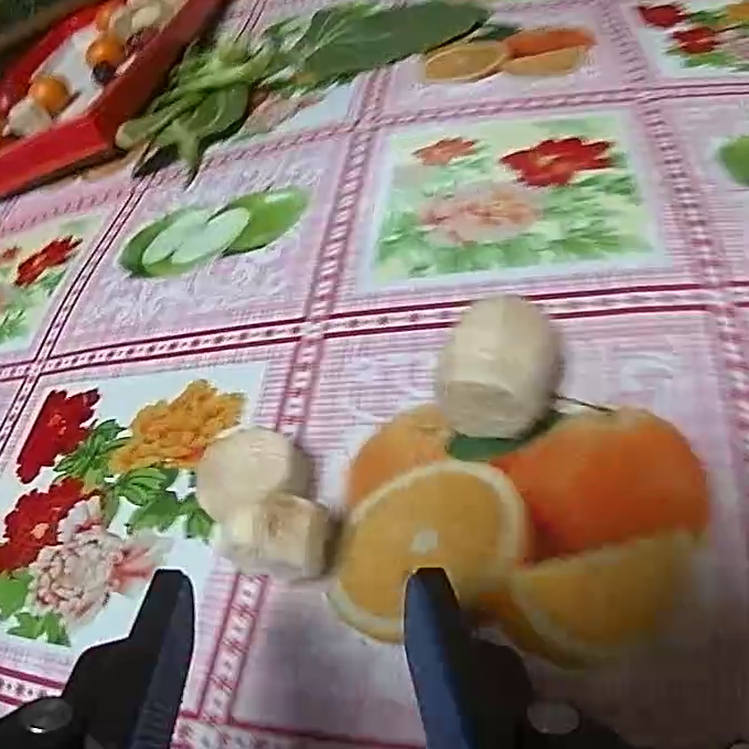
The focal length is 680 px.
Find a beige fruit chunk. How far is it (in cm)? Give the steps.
Position in the image: (501, 356)
Edge pixels: (497, 297), (497, 437)
Size in the image = 437 - 297 = 140 px
Real size ≈ 3.2 cm
Depth = focal length · real size / size in the image = 680 · 3.2 / 140 = 15.5 cm
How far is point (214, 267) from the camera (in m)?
0.246
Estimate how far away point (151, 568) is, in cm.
17.4
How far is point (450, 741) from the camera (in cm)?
8.4
